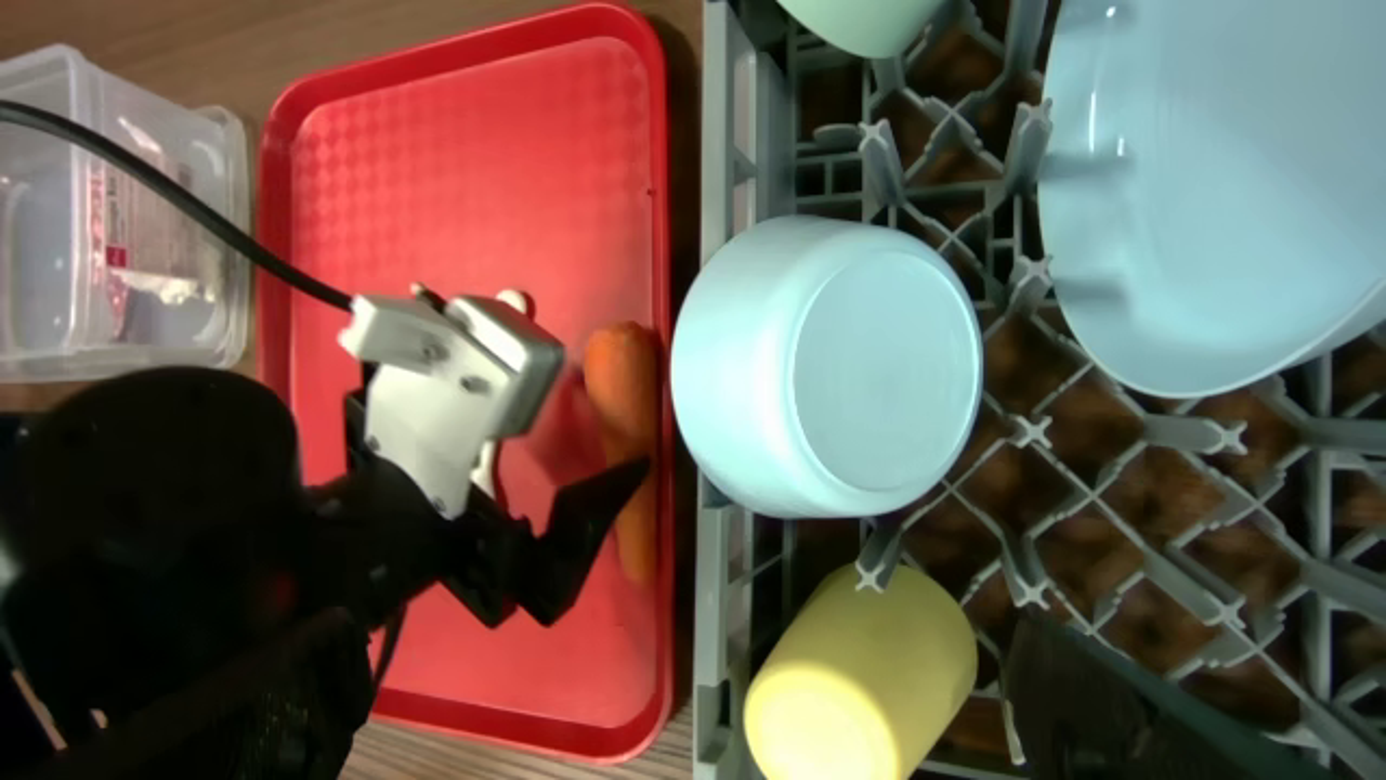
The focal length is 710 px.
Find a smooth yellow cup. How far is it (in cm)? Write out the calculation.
Location: (869, 672)
Edges: (785, 632), (937, 740)
Size in the image = sqrt((937 - 785)^2 + (740 - 632)^2) = 186 px
True size: about 6.4 cm
Depth = focal length * true size / size in the image = 710 * 6.4 / 186 = 24.4 cm
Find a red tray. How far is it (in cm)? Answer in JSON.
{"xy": [464, 154], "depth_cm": 42.4}
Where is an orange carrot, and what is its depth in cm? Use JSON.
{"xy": [622, 349], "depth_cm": 34.5}
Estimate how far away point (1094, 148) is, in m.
0.270
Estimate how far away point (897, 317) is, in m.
0.236
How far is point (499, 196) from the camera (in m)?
0.414
